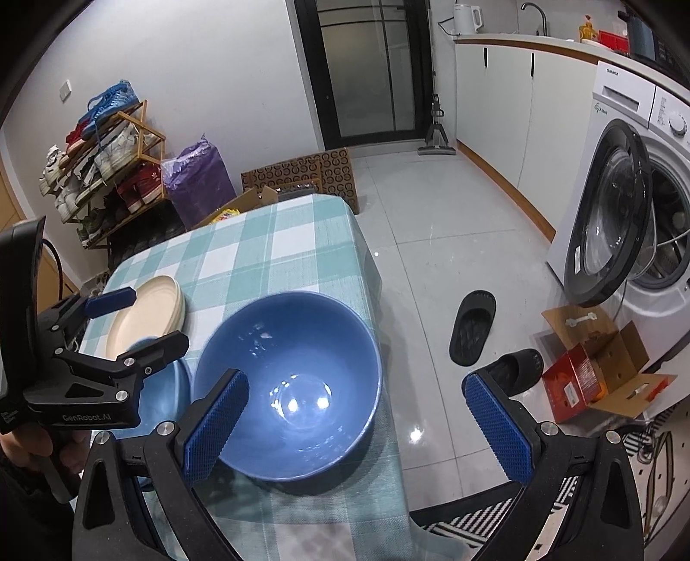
1. Tell me how far it is between pixel (236, 173) and pixel (413, 441). Report lengths in centimeters. A rough figure will do.
125
2. which is deeper pixel (362, 365) or pixel (413, 441)
pixel (413, 441)
3. Please tell me the depth of pixel (409, 85) as seen from the camera. Report lengths in centimeters. A rough figure will do.
129
4. Looking at this photo, what's the depth of pixel (319, 488), in centimeters? A rough figure will do.
21
5. What's the distance between pixel (319, 488) and pixel (198, 112), in centimeters? A rough figure will do.
127
6. For this image, is pixel (238, 265) less than 22 centimetres away from the camera?
no
7. I'd like the distance from the camera to pixel (198, 112). Report lengths in centimeters. A rough figure will do.
75
